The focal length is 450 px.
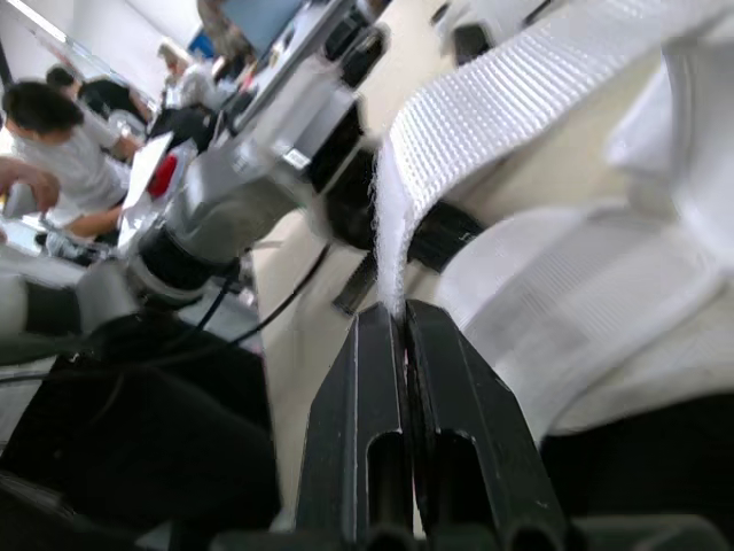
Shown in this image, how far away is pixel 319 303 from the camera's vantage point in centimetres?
31.8

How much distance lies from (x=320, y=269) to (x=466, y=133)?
25.9 cm

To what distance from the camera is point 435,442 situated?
0.204ft

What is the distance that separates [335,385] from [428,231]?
167 millimetres

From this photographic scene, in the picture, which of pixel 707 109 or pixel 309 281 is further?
pixel 309 281

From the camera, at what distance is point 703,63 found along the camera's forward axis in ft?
0.368

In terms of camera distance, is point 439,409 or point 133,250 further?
point 133,250

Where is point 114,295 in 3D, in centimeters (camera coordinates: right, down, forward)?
(-17.3, 1.1, 30.6)

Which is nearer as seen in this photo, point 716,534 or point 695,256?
point 716,534

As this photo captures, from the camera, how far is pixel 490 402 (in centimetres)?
6.7

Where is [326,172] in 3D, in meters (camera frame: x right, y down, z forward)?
(-0.019, -0.048, 0.205)

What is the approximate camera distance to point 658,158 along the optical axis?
140 mm

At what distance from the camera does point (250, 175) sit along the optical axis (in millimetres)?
246

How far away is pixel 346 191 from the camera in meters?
0.220

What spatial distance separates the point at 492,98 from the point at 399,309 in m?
0.048

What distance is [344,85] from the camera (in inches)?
7.44

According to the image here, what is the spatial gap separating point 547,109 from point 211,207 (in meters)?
0.215

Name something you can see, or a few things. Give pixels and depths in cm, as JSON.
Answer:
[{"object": "white strap", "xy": [482, 103], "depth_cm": 9.4}]
